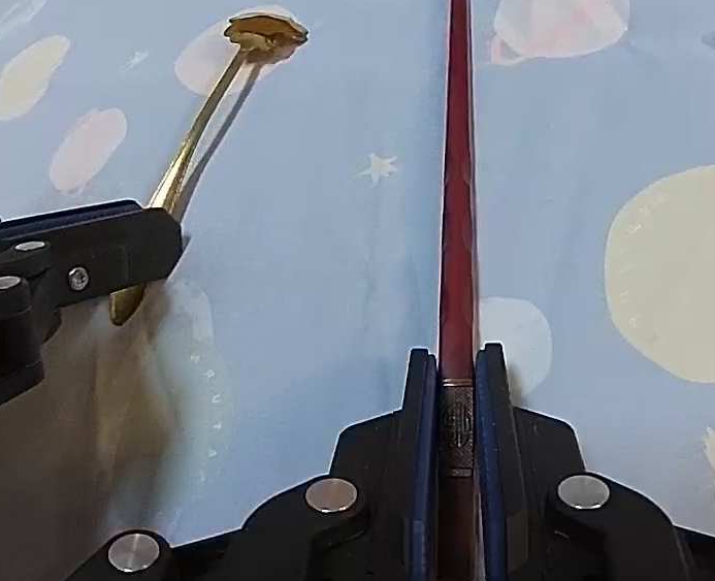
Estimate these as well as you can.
(1) How far is the surface at x=355, y=447 from where the picture was taken?
Solution: It's 94 millimetres away.
(2) Compute the depth of the surface at x=691, y=84 in camera coordinates.
Solution: It's about 145 millimetres away.
(3) From this vantage point, how far off is the surface at x=703, y=147?
Solution: The surface at x=703, y=147 sits about 135 millimetres away.
(4) Estimate how far from the lens the surface at x=109, y=290 is.
Solution: It's about 145 millimetres away.
(5) Let me know the depth of the surface at x=597, y=374.
Solution: 120 millimetres or so.
